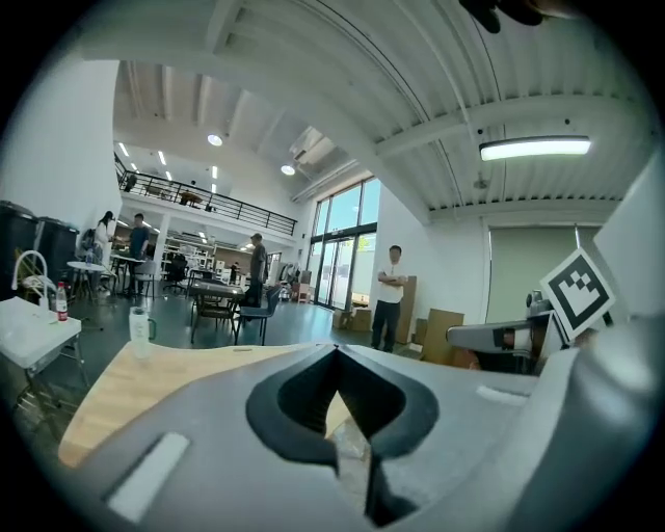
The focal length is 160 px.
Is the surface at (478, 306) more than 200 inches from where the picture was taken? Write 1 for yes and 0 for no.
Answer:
0
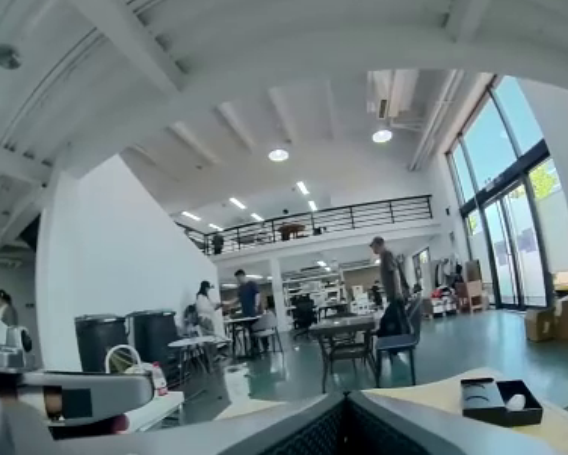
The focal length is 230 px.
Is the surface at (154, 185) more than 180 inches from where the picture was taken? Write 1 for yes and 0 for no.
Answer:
1
